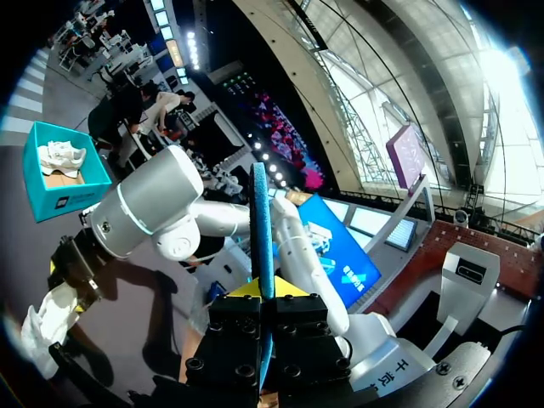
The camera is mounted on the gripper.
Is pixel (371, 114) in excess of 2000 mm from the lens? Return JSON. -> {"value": true}
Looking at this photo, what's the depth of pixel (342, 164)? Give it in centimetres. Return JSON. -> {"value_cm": 589.2}
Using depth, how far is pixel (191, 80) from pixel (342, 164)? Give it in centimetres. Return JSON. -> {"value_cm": 647.5}
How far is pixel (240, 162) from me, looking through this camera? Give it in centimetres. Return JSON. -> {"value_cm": 622.3}
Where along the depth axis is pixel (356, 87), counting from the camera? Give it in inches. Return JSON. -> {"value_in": 168.4}
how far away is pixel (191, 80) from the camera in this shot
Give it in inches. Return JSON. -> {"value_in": 198.7}
